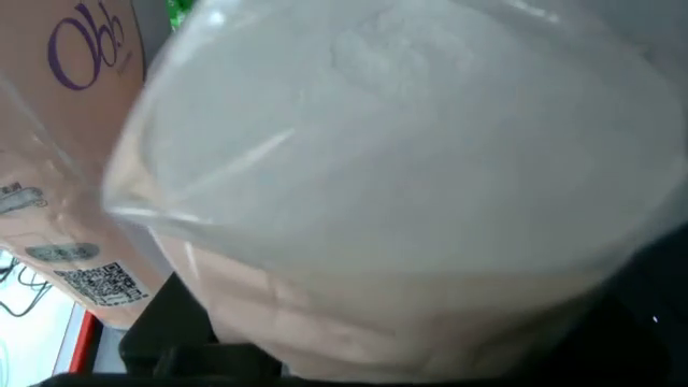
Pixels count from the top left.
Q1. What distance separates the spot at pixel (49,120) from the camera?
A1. 11.3 centimeters

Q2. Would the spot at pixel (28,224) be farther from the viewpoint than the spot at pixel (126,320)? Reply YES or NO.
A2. NO

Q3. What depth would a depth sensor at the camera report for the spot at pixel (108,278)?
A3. 16.5 centimeters

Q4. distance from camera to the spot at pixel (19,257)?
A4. 14.5 centimeters

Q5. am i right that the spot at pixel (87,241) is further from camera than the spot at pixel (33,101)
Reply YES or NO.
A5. YES

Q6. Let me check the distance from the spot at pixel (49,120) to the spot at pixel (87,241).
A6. 5.4 centimeters

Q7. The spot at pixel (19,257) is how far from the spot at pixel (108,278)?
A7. 3.3 centimeters

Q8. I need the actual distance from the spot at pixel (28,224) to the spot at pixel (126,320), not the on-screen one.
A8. 8.7 centimeters

